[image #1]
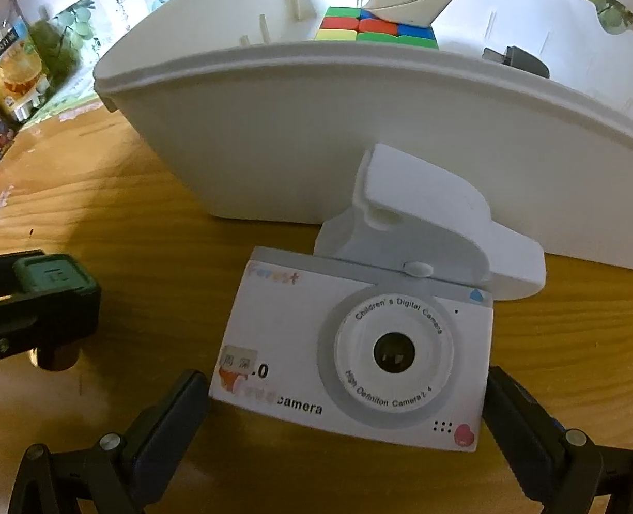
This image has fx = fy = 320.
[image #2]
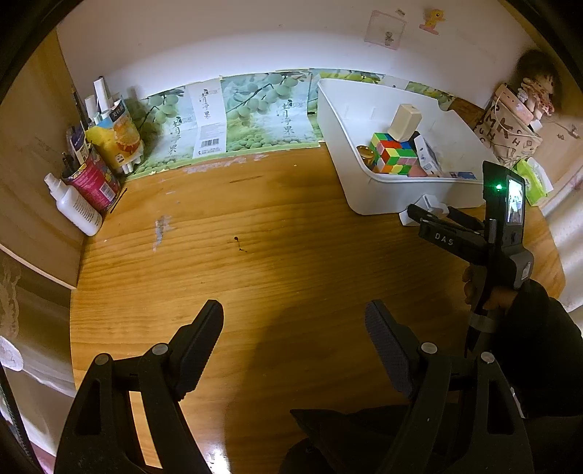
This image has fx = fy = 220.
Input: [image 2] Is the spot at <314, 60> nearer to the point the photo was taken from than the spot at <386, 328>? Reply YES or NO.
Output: NO.
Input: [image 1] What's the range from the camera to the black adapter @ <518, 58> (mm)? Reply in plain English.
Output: Around 158 mm.
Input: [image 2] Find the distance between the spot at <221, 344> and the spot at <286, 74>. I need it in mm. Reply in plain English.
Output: Around 408 mm.
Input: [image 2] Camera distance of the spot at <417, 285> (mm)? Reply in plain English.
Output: The camera is 250 mm from the spot at <417, 285>.
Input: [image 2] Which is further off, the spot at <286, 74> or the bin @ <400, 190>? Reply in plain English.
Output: The spot at <286, 74>.
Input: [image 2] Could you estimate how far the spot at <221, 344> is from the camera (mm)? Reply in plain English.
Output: Roughly 213 mm from the viewpoint.
